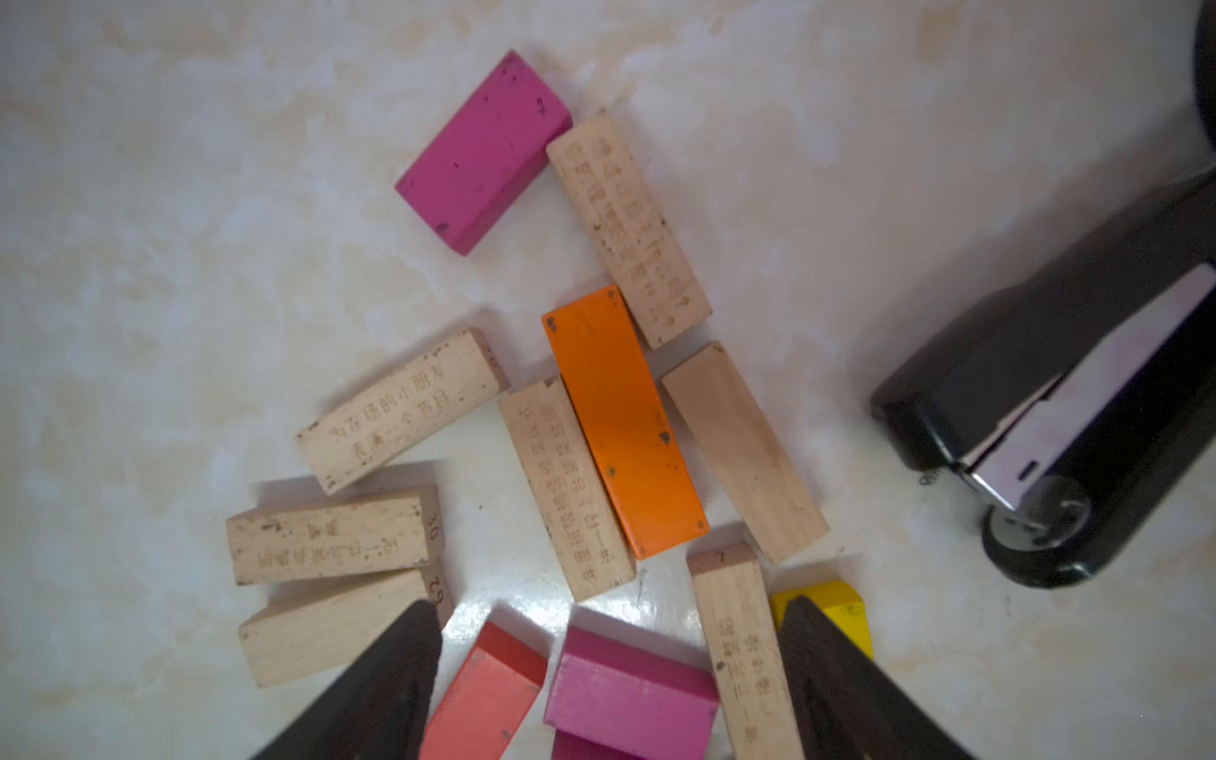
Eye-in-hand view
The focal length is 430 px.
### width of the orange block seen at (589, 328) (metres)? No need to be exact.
0.03

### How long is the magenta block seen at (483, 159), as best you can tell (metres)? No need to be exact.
0.06

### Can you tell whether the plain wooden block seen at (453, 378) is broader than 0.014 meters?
Yes

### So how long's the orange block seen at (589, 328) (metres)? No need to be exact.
0.09

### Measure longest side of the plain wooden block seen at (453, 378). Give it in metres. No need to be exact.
0.08

